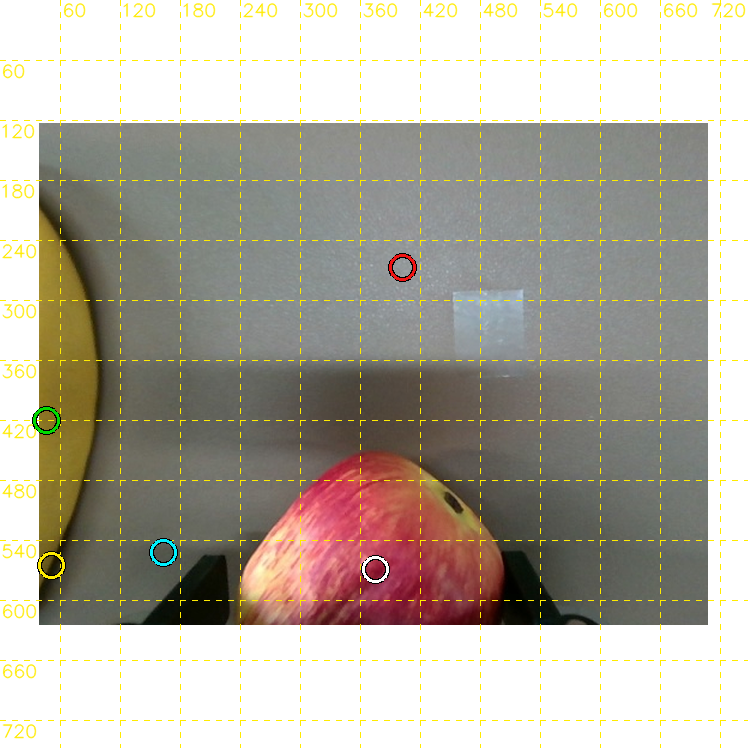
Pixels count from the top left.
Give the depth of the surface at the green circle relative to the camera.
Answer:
The range from the camera to the surface at the green circle is 15 centimetres.
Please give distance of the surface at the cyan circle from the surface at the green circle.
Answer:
From the surface at the cyan circle to the surface at the green circle it is 6 centimetres.
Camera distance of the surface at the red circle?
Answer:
The surface at the red circle is at a depth of 15 centimetres.
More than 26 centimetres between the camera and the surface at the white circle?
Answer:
No.
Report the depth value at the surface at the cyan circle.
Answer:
The surface at the cyan circle sits 17 centimetres from the camera.
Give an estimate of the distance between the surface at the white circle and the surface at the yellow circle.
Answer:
In the real scene, the surface at the white circle and the surface at the yellow circle are separated by 14 centimetres, point to point.
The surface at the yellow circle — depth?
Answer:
The surface at the yellow circle is at a depth of 17 centimetres.
